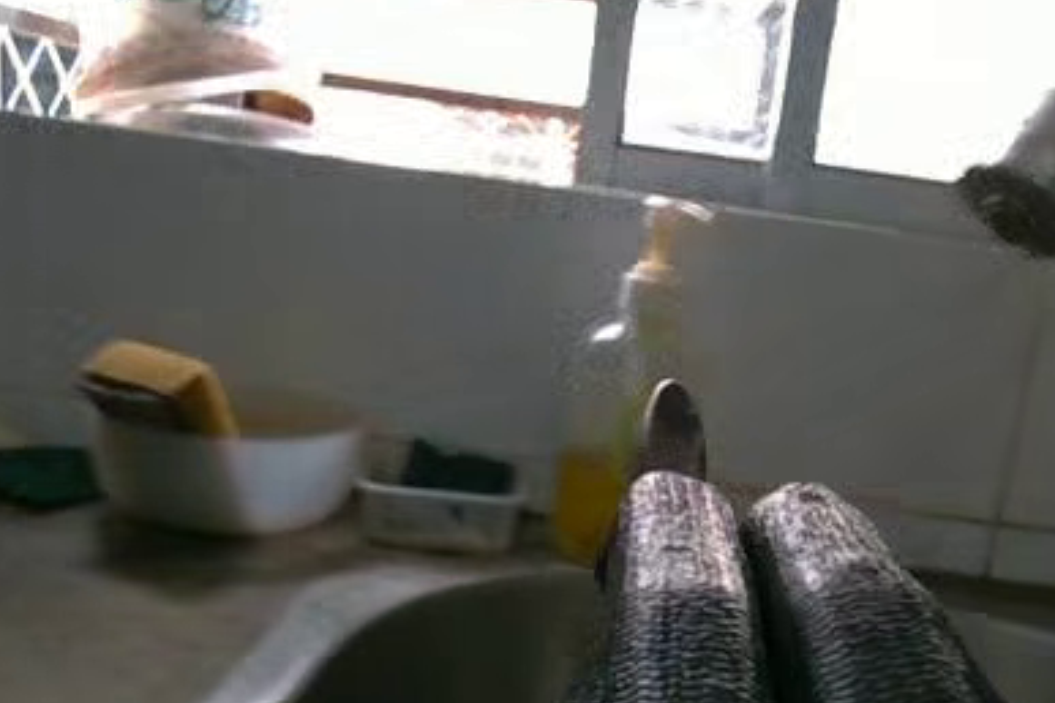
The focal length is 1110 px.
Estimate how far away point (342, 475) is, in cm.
54.8
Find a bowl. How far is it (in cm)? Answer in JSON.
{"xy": [276, 478], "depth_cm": 51.5}
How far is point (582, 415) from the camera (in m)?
0.56
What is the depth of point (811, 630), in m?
0.07
